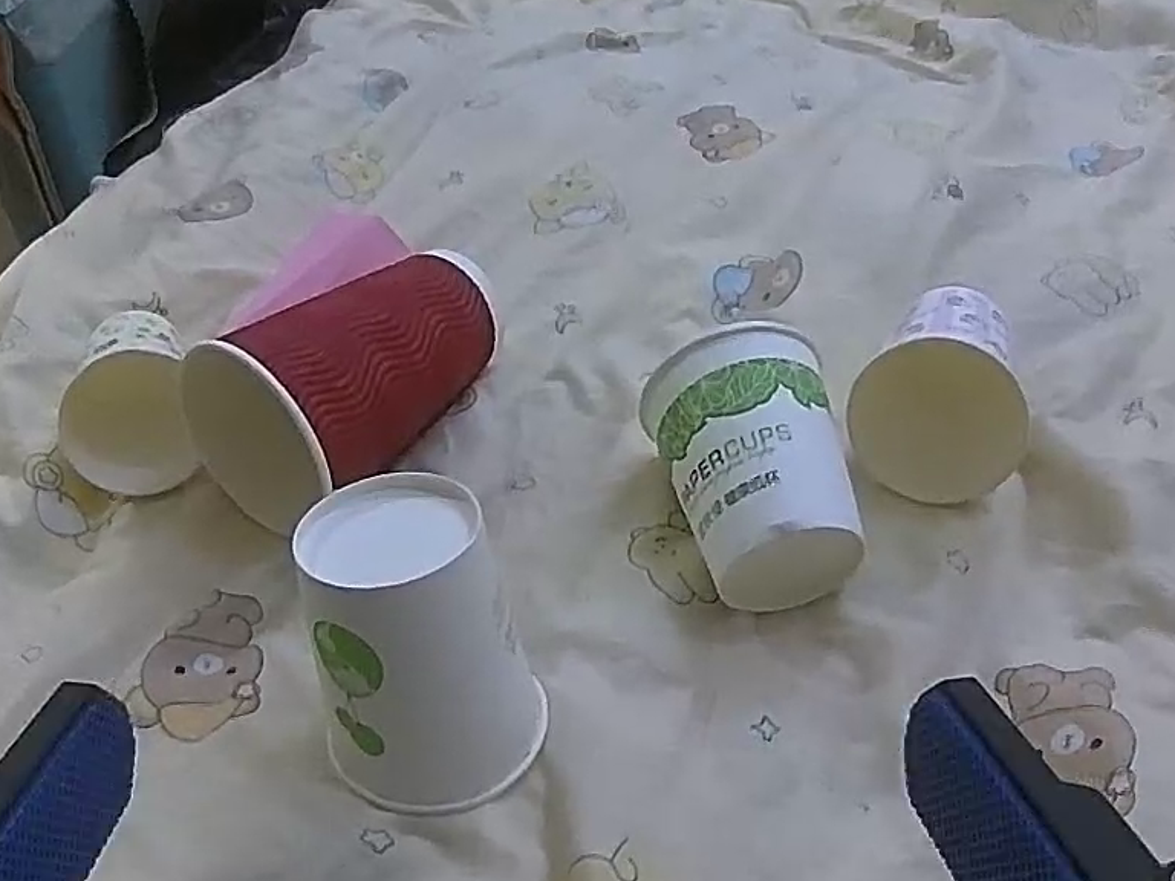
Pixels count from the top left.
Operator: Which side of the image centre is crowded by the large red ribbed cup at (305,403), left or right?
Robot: left
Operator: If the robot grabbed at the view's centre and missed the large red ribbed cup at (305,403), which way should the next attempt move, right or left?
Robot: left
